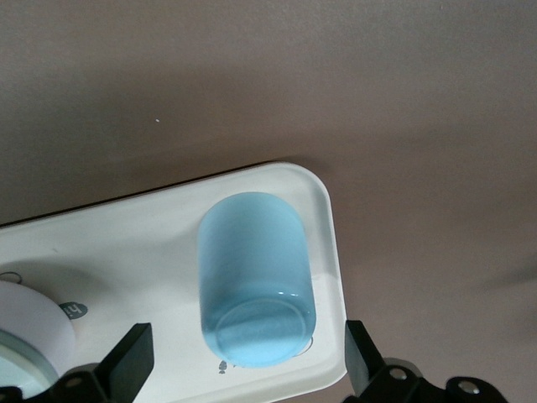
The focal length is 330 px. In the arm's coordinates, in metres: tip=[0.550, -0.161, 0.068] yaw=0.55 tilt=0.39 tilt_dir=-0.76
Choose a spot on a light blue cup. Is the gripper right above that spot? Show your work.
Light blue cup: at (256, 293)
Going straight down, the gripper lands at: (250, 328)
Error right in the picture: about 0.003 m
Error up in the picture: about 0.029 m
Picture right, in the arm's axes = (cos(yaw), sin(yaw)) = (cos(0.55), sin(0.55)) = (0.853, 0.523)
Picture up, in the arm's axes = (-sin(yaw), cos(yaw)) = (-0.523, 0.853)
Move = error right * picture right + error up * picture up = 0.003 * (0.853, 0.523) + 0.029 * (-0.523, 0.853) = (-0.013, 0.026) m
Goal = tip + move = (0.550, -0.161) + (-0.013, 0.026) = (0.537, -0.135) m
Distance to move = sqrt((-0.013)^2 + 0.026^2) = 0.029 m
Lined up (within 0.02 m)? 0.029 >= 0.02, so no
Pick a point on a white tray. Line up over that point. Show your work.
White tray: at (118, 258)
Going straight down, the gripper lands at: (250, 328)
Error right in the picture: about -0.088 m
Error up in the picture: about -0.001 m
Picture right, in the arm's axes = (cos(yaw), sin(yaw)) = (cos(0.55), sin(0.55)) = (0.853, 0.523)
Picture up, in the arm's axes = (-sin(yaw), cos(yaw)) = (-0.523, 0.853)
Move = error right * picture right + error up * picture up = -0.088 * (0.853, 0.523) + (-0.001) * (-0.523, 0.853) = (-0.075, -0.047) m
Goal = tip + move = (0.550, -0.161) + (-0.075, -0.047) = (0.475, -0.208) m
Distance to move = sqrt((-0.075)^2 + (-0.047)^2) = 0.089 m
Lined up before moving (within 0.02 m)? 0.089 >= 0.02, so no
